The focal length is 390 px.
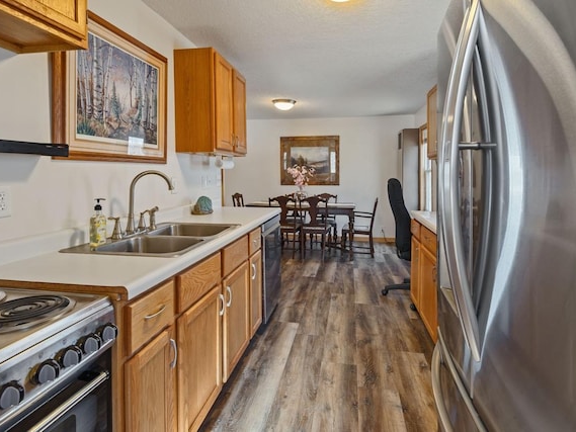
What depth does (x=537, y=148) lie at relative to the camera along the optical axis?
63cm

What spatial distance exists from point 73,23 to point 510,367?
159cm

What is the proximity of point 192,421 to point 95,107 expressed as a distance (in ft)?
4.99

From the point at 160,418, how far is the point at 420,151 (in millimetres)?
5550

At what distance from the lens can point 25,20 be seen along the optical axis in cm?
117

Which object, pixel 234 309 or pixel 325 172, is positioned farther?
pixel 325 172

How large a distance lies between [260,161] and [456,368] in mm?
6390

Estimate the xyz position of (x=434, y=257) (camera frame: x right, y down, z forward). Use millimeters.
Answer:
(943, 266, 2472)

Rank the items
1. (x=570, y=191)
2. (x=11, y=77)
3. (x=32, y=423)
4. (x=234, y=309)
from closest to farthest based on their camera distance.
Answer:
(x=570, y=191) → (x=32, y=423) → (x=11, y=77) → (x=234, y=309)

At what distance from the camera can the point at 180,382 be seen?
4.88 ft

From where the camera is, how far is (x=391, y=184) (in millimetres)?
3644

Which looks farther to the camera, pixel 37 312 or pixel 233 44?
pixel 233 44

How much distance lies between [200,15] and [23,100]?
1.48 m

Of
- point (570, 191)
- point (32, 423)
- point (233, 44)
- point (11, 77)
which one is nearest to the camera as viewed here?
point (570, 191)

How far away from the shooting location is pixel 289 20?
106 inches

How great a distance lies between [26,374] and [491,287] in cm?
96

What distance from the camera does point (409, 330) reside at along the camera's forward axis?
2.97 metres

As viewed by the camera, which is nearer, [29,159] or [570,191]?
[570,191]

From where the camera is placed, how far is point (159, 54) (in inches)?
101

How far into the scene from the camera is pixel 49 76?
162cm

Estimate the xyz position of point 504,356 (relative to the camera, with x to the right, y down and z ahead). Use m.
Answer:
(0.41, 0.27, 0.73)

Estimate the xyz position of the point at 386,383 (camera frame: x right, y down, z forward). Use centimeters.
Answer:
(56, 96, 221)

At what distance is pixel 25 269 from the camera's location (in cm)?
131
